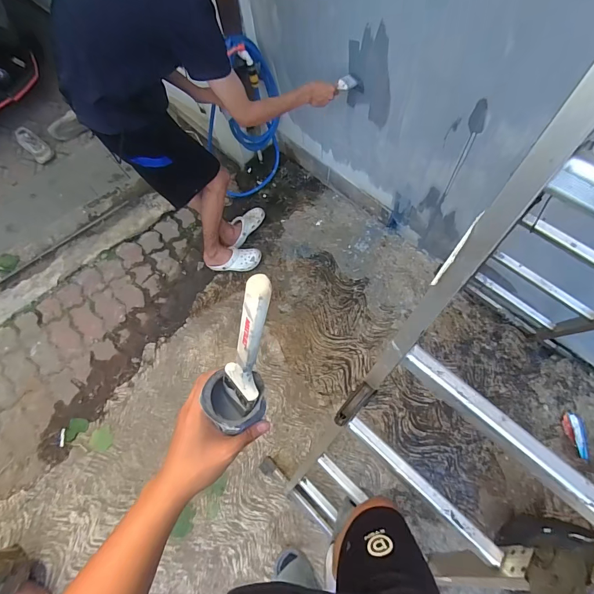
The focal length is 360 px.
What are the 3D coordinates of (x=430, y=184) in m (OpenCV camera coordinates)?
(0.530, -0.447, 1.426)

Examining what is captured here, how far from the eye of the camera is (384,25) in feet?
3.604

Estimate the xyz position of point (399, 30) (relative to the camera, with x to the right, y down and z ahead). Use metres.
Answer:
(0.309, -0.806, 1.082)

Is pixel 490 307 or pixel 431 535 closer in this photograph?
pixel 431 535

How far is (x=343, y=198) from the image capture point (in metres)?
1.897

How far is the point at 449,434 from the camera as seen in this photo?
1.425 m

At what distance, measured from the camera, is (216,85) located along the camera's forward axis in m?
1.010

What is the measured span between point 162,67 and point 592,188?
116.8cm

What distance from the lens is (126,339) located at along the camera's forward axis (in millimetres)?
1664

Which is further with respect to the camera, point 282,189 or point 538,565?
point 282,189

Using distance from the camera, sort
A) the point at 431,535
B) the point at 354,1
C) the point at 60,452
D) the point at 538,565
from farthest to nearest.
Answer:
the point at 60,452 → the point at 431,535 → the point at 354,1 → the point at 538,565

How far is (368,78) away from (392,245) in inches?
29.64

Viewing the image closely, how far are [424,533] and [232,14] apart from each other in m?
2.103

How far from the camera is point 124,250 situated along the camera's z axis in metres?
1.844

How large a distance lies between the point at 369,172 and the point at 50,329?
1.661 m

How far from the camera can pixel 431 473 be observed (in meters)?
1.382

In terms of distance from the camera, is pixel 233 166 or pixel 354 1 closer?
pixel 354 1

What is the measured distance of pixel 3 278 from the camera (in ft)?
5.893

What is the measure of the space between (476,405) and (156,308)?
158.1 cm

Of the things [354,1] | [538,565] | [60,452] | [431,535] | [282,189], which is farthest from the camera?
[282,189]

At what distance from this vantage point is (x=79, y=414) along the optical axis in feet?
5.058

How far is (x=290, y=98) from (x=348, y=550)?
1.194m

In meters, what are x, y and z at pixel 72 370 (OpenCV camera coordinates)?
(-1.010, 0.330, 1.613)
